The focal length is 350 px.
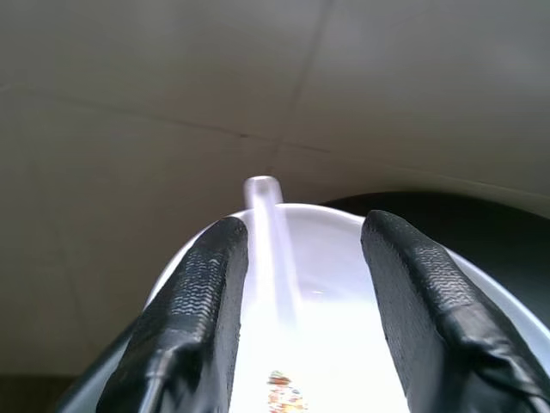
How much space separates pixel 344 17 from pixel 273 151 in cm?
10.8

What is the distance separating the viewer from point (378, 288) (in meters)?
0.091

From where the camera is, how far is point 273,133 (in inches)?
10.54

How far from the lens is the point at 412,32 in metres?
0.219

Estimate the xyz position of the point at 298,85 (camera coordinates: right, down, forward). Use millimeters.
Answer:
(16, -80, 239)

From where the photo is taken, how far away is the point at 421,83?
0.246m

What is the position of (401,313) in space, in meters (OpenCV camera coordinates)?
(0.027, 0.023, 0.073)

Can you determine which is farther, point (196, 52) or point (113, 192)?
point (113, 192)

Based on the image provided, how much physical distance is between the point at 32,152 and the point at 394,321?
11.37 inches

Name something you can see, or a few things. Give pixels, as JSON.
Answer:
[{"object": "bowl", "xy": [284, 396]}, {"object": "white spoon", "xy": [267, 233]}]

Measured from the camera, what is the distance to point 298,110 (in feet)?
0.833

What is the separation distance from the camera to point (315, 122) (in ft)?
0.862

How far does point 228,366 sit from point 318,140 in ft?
0.742

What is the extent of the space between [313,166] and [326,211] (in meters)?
0.126

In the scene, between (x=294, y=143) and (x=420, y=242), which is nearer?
(x=420, y=242)

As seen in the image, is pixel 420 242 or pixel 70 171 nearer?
pixel 420 242

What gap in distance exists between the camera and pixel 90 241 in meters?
0.352

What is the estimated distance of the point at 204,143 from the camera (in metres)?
0.269
